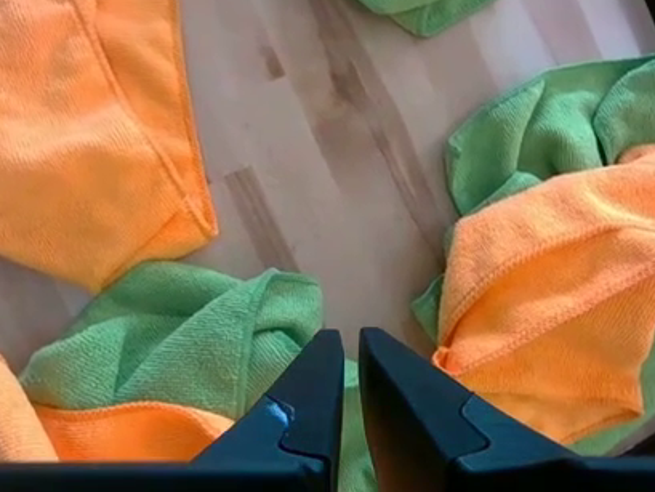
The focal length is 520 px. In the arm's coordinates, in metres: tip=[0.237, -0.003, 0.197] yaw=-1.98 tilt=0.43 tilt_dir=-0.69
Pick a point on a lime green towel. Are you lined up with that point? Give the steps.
Lime green towel: pixel (426, 7)
Where the gripper would land: (291, 319)
Gap right in the image ≈ 0.088 m
Gap up in the image ≈ 0.194 m
Image right, in the arm's axes = (cos(yaw), sin(yaw)) = (cos(-1.98), sin(-1.98)) = (-0.398, -0.917)
Image up, in the arm's axes = (-sin(yaw), cos(yaw)) = (0.917, -0.398)
Move = gap right × image right + gap up × image up = 0.088 × (-0.398, -0.917) + 0.194 × (0.917, -0.398) = (0.143, -0.158) m
New position = tip + move = (0.237, -0.003) + (0.143, -0.158) = (0.380, -0.161) m
Distance to move = √(0.143² + (-0.158)²) = 0.213 m
Lined up (within 0.02 m)? 0.213 ≥ 0.02, so no
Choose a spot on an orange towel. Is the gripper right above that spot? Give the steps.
Orange towel: pixel (614, 247)
Where the gripper would land: (291, 319)
Gap right in the image ≈ 0.169 m
Gap up in the image ≈ 0.037 m
Image right, in the arm's axes = (cos(yaw), sin(yaw)) = (cos(-1.98), sin(-1.98)) = (-0.398, -0.917)
Image up, in the arm's axes = (-sin(yaw), cos(yaw)) = (0.917, -0.398)
Move = gap right × image right + gap up × image up = 0.169 × (-0.398, -0.917) + 0.037 × (0.917, -0.398) = (-0.033, -0.170) m
New position = tip + move = (0.237, -0.003) + (-0.033, -0.170) = (0.204, -0.173) m
Distance to move = √((-0.033)² + (-0.170)²) = 0.173 m
Lined up (within 0.02 m)? 0.173 ≥ 0.02, so no
